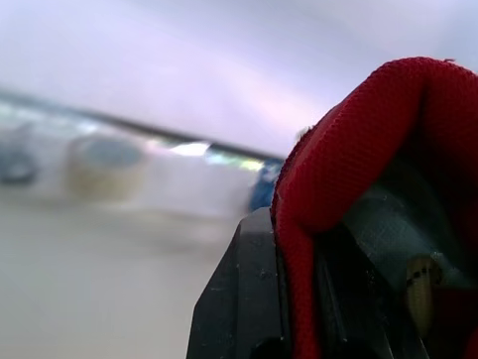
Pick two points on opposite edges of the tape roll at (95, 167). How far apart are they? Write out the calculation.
Physical size ~ 8.7 cm
Opposite edges: (68, 166), (143, 170)
Apparent size = sqrt((143 - 68)**2 + (170 - 166)**2) = 75 px
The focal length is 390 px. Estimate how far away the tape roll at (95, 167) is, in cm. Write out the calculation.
Depth = focal length * physical size / apparent size = 390 * 8.7 / 75 = 45.2 cm
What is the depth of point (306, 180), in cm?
6.6
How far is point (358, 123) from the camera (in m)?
0.063
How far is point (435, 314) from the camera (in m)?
0.071
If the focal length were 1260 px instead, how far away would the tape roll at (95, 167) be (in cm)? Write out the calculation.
Depth = focal length * physical size / apparent size = 1260 * 8.7 / 75 = 146.2 cm
